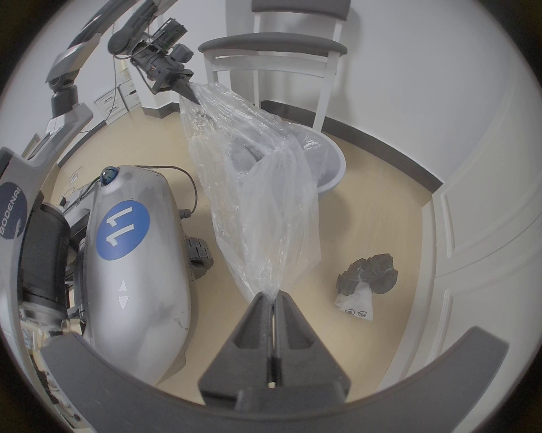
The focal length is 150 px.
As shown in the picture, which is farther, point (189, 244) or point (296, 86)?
point (296, 86)

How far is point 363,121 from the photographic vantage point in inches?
23.32

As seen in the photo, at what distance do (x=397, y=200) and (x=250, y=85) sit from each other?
953 millimetres

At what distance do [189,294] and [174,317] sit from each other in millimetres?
36

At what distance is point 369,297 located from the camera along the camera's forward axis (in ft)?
0.907

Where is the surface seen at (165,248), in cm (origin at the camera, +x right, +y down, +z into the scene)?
(-13.4, 3.9, 15.7)

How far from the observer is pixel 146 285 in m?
0.124

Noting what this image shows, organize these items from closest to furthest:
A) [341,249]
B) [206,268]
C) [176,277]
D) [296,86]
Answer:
[176,277], [206,268], [341,249], [296,86]

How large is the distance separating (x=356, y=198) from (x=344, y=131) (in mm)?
446

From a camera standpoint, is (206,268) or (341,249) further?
(341,249)

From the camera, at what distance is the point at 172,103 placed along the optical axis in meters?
0.902

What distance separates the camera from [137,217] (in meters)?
0.158

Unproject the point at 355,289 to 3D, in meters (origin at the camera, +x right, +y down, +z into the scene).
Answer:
(0.189, 0.162, 0.281)

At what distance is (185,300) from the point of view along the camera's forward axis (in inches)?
5.72

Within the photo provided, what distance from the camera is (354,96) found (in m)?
0.527

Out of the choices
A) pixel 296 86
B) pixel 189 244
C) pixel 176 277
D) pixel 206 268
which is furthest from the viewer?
pixel 296 86

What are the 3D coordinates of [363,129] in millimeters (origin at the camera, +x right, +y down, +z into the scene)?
(487, -462, 623)

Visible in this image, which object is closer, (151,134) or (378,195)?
(378,195)

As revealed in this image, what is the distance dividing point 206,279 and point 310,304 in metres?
0.281

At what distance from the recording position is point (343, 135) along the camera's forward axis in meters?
0.708

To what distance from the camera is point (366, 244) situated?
418 mm

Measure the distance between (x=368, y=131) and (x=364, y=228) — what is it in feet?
1.805

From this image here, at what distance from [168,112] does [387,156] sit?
166.1cm
